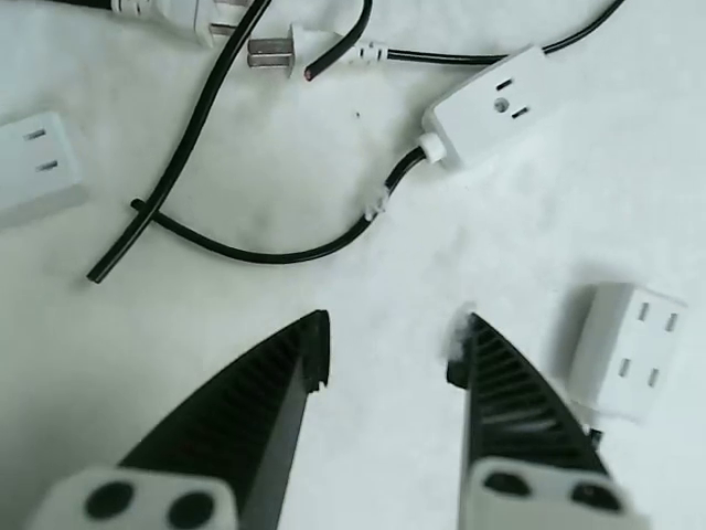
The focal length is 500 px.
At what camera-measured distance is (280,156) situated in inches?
7.70

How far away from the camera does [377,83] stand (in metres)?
0.202

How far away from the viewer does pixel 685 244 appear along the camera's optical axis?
211mm

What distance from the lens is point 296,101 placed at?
7.79 inches

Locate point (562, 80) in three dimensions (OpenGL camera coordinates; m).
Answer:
(0.076, 0.070, -0.190)

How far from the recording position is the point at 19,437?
0.179 meters

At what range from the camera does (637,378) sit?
190 mm

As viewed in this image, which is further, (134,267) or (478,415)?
(134,267)

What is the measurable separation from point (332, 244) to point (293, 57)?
71mm

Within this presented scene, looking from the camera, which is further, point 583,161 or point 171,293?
point 583,161

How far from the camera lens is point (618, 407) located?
18.9cm

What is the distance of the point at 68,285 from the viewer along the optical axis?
7.26 inches

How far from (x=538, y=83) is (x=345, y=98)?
0.074m

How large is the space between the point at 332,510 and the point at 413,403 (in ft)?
0.164

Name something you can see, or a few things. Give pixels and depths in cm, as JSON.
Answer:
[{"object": "bare-pronged plug", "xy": [267, 52], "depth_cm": 18.7}]

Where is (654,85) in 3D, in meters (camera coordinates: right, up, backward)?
(0.125, 0.077, -0.214)

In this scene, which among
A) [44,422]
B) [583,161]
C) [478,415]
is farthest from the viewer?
[583,161]

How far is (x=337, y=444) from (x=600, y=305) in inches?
4.65
